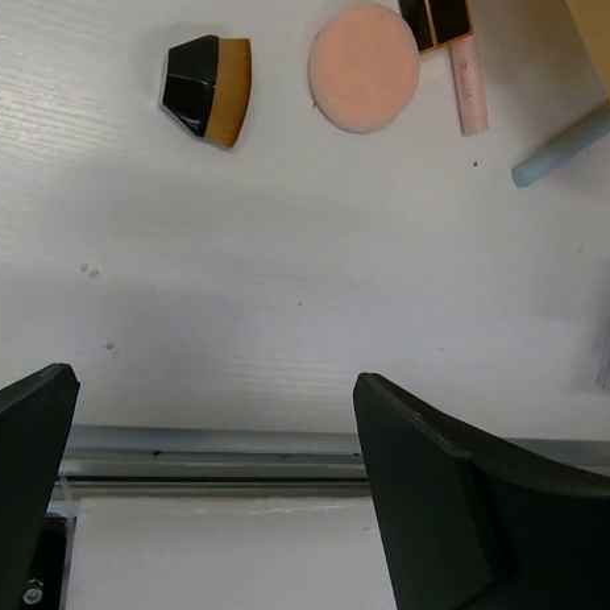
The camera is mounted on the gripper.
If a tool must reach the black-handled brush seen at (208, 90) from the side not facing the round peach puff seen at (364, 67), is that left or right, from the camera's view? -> left
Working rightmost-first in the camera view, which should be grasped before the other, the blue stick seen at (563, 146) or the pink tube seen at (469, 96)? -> the blue stick
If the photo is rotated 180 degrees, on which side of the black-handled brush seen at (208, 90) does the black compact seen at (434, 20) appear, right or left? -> left
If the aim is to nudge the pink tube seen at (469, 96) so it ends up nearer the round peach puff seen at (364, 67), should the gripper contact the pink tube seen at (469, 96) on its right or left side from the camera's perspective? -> right
